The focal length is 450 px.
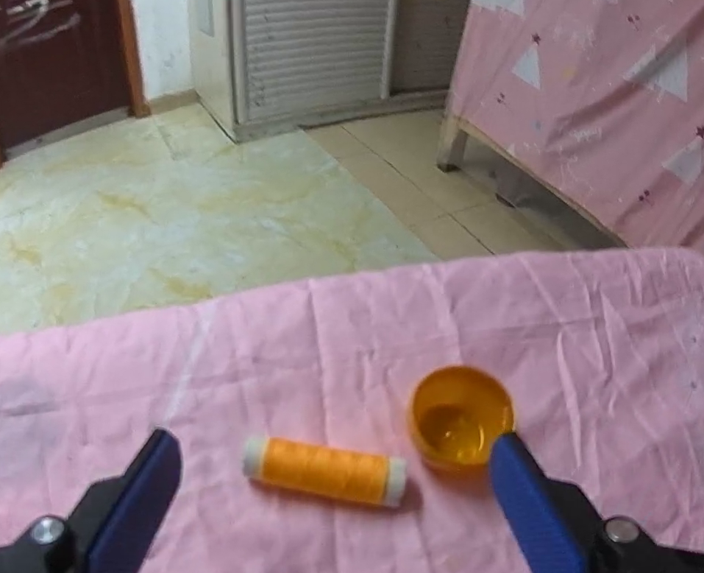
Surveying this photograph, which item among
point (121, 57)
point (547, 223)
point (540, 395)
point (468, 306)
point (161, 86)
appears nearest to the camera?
point (540, 395)

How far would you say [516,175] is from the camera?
1.630 meters

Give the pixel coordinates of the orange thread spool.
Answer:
(326, 473)

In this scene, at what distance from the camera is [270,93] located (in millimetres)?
1796

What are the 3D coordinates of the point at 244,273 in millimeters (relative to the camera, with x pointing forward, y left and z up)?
(1308, 314, 40)

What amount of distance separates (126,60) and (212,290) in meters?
1.457

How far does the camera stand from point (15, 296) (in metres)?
1.170

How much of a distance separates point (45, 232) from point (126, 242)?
0.388m

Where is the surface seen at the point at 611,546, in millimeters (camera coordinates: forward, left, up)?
(63, -48, -46)

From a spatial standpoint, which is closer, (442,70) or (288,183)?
(288,183)

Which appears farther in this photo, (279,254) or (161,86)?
(161,86)

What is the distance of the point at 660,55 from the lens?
3.042 feet

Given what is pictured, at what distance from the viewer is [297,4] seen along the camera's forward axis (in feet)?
5.133

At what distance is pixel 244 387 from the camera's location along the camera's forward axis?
17.9 cm

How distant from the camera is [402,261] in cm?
139.8

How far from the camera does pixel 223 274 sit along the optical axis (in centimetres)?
130.0

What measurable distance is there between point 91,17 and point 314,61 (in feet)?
3.661

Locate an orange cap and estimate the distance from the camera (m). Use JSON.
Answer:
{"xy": [462, 416], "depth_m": 0.176}

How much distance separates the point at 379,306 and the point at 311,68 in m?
1.870
